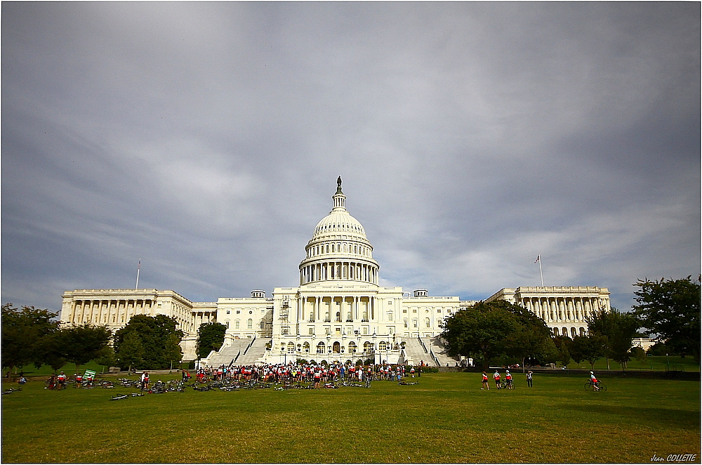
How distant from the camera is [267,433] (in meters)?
16.6

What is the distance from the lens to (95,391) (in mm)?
35906

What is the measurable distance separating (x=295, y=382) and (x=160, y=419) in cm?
2777

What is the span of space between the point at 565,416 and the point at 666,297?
28.5 metres

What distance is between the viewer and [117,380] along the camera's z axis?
48438 mm

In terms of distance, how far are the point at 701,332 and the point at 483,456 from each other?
10276mm

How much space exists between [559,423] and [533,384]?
2389 cm

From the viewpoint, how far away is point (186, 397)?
31.0 metres

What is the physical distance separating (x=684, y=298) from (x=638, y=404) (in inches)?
818

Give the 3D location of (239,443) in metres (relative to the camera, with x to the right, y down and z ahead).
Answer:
(-3.62, 6.82, 14.99)

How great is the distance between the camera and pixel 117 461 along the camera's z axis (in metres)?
12.9

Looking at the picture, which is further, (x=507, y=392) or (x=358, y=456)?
(x=507, y=392)

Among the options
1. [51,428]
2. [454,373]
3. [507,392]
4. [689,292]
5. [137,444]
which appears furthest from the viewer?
[454,373]

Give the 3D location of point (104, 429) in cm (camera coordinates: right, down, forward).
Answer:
(-929, 741, 1745)

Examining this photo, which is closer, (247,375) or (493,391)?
(493,391)

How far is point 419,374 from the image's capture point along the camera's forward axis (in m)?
55.2

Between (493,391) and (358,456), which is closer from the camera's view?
(358,456)

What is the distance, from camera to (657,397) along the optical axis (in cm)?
2606

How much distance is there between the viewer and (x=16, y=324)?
4856 centimetres

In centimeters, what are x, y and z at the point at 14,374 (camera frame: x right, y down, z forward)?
(-3872, 1635, 5334)

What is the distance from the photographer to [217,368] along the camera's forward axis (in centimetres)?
7181

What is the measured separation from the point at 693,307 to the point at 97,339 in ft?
218

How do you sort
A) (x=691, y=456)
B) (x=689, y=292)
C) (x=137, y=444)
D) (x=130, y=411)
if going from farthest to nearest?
(x=689, y=292) → (x=130, y=411) → (x=137, y=444) → (x=691, y=456)
